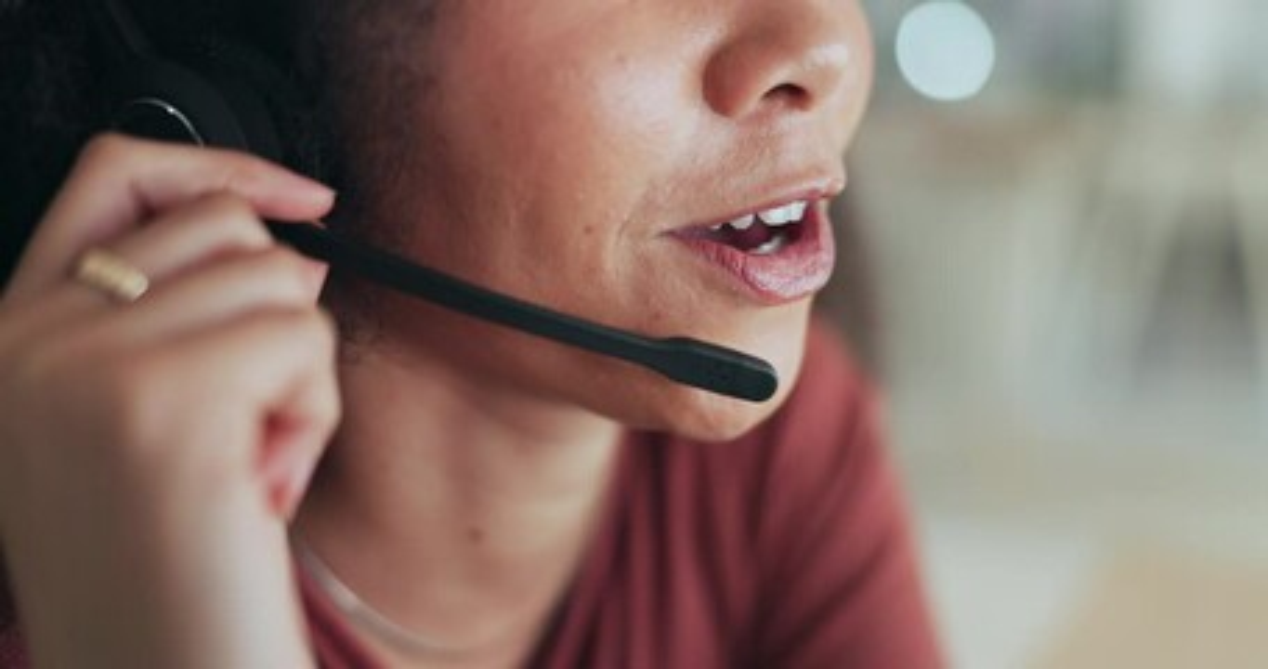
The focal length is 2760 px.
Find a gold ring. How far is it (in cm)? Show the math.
Location: (112, 274)
Endpoints: (79, 260), (149, 288)
Apparent size = sqrt((149 - 79)**2 + (288 - 260)**2) = 75 px
True size ~ 1.7 cm
Depth = focal length * true size / apparent size = 2760 * 1.7 / 75 = 62.6 cm
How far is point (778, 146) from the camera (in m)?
0.715
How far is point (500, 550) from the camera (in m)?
0.819
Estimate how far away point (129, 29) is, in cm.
69.8
